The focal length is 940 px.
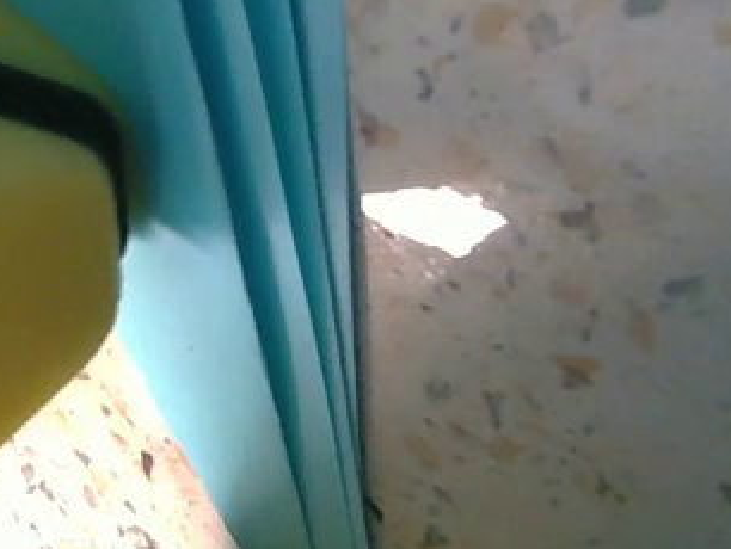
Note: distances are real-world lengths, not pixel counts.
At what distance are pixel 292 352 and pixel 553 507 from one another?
2.3cm

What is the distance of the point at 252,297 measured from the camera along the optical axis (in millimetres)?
76

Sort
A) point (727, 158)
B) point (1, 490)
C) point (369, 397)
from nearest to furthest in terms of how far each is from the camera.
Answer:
point (727, 158) → point (369, 397) → point (1, 490)

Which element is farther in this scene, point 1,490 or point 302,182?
point 1,490

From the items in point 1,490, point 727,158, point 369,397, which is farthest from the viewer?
point 1,490

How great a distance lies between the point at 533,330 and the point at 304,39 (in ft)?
0.082

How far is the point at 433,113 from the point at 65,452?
2.64 inches

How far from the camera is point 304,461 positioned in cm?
8.0

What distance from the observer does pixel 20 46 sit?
6.8 centimetres

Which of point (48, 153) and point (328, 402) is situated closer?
point (48, 153)

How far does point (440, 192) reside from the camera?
2.50 inches

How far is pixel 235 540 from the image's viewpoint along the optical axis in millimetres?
92

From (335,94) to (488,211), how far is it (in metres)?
0.013

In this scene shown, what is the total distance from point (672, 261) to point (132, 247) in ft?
0.148

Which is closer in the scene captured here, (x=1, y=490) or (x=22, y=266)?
(x=22, y=266)

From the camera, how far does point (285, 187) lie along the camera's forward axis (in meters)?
0.070

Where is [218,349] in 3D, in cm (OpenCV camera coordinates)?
(-1.3, 0.7, 8.0)

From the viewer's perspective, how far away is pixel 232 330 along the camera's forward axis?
0.256ft

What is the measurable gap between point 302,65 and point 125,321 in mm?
33

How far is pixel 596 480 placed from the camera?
6.5cm

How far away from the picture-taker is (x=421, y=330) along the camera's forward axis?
0.069 meters

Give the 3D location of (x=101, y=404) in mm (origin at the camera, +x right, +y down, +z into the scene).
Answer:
(-28, 14, 97)

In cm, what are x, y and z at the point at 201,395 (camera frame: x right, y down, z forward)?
(-1.5, 1.1, 8.4)
